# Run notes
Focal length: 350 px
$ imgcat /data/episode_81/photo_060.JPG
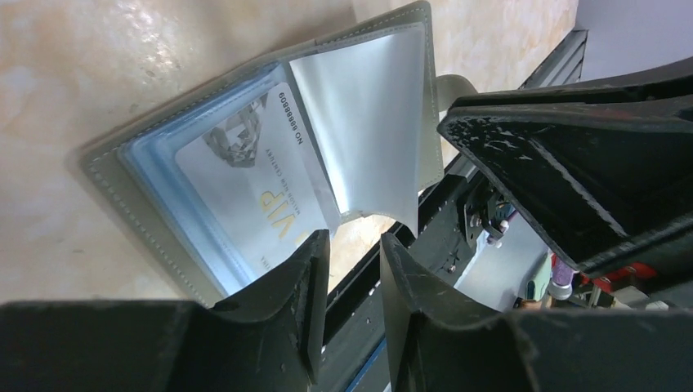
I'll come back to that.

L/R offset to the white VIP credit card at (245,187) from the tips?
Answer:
left: 4.4 centimeters
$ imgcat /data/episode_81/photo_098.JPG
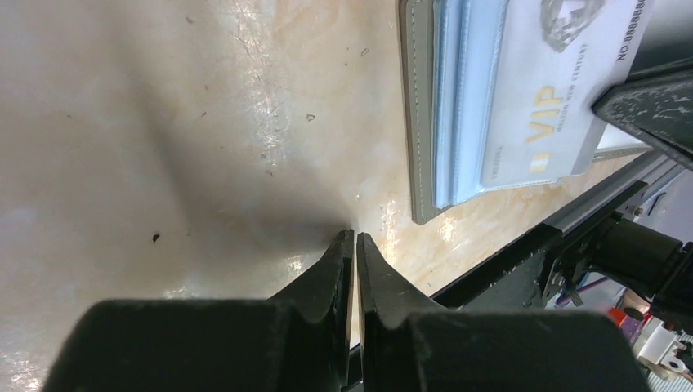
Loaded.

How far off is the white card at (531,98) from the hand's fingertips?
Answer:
9.7 centimeters
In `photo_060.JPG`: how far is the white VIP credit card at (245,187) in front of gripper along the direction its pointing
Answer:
1.5 centimeters
